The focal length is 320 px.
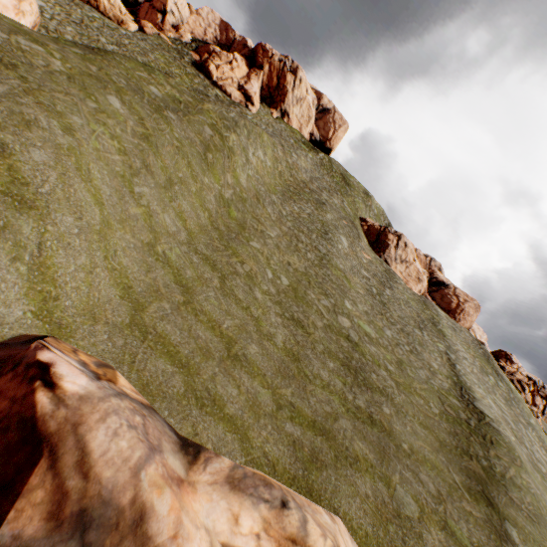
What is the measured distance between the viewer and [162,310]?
42.2 feet

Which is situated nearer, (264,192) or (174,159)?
(174,159)

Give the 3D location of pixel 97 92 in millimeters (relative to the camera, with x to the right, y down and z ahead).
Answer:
(-9211, -9472, 17775)

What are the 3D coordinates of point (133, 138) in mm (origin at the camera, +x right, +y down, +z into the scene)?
(-7454, -7186, 17871)

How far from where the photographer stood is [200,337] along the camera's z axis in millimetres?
13311

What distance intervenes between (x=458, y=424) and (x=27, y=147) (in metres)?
26.7

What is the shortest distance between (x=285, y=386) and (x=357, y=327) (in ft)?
38.7

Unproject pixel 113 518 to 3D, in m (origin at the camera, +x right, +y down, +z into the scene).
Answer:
(-2.35, 3.63, 4.63)

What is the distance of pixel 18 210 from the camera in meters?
9.38

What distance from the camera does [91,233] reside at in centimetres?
1123

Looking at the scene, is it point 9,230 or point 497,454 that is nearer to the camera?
point 9,230

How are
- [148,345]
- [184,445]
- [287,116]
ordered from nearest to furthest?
[184,445]
[148,345]
[287,116]

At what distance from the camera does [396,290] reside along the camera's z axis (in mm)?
40397

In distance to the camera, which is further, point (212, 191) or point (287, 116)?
point (287, 116)

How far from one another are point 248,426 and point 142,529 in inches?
269

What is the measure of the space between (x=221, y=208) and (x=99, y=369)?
59.0 ft

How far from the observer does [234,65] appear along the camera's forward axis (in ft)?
198

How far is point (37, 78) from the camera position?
574 inches

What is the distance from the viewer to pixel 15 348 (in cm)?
730

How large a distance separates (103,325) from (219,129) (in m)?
23.5

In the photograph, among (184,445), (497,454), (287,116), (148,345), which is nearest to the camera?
(184,445)

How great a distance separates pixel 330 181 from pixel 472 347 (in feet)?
125

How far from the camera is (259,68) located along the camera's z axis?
63512mm
